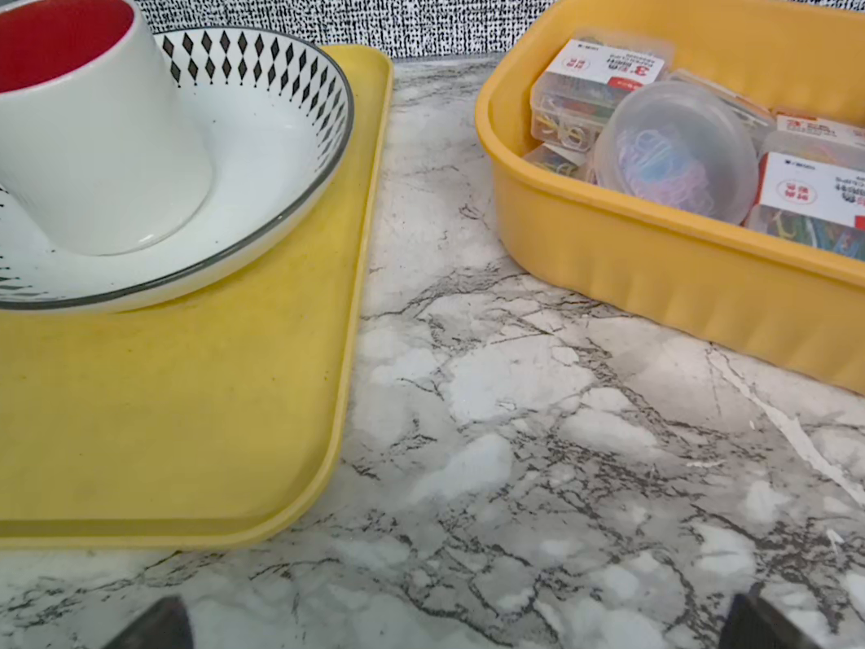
Operator: Should the gripper translate right or left in the image frame to decrease separation from the patterned bowl at [266, 94]?
A) left
B) right
Robot: A) left
Operator: Tell me: right or left, which direction moves the gripper away from the white cup?
A) left
B) right
Robot: B) right
Operator: gripper needs to close in on the patterned bowl at [266, 94] — up or down in the frame?
A) down
B) up
Robot: B) up
Operator: In the image, which vertical direction moves the gripper toward the white cup?
A) up
B) down
Robot: A) up
Operator: To be at the white cup, must the patterned bowl at [266, 94] go farther from the camera or closer to it?
A) farther
B) closer
Robot: B) closer
